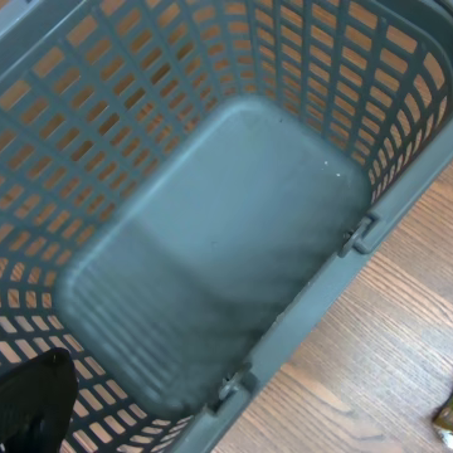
Operator: Tell me which way, left or right, the TCP should go for the basket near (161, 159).
[A] left
[B] right
Robot: A
Operator: For this image, determine the depth of the basket.
[A] 6.2 inches
[B] 19.6 inches
[C] 34.9 inches
[D] 11.0 inches
Robot: B
